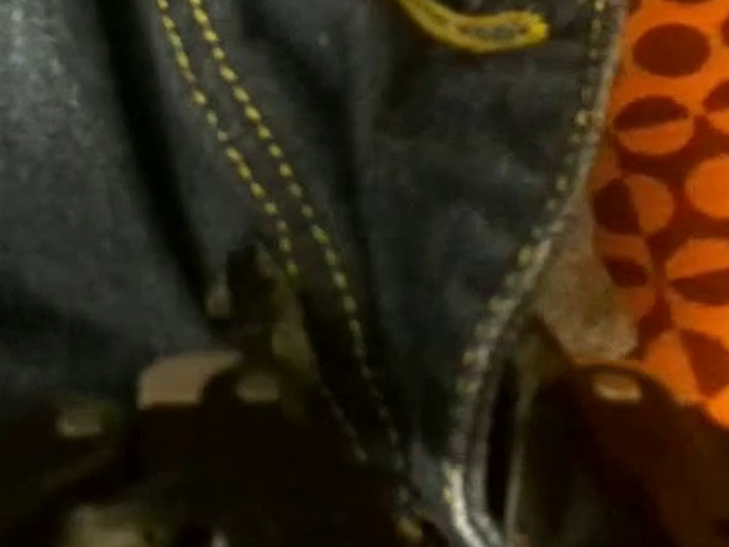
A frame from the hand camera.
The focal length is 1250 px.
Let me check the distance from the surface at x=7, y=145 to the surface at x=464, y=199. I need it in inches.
2.1in.
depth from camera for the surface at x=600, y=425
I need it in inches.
5.0in.
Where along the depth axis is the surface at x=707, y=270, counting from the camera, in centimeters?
21.0cm.
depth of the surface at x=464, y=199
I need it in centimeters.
14.4cm.
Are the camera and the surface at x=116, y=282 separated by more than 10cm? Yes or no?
Yes.
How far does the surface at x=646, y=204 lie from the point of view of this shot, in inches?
8.6in.
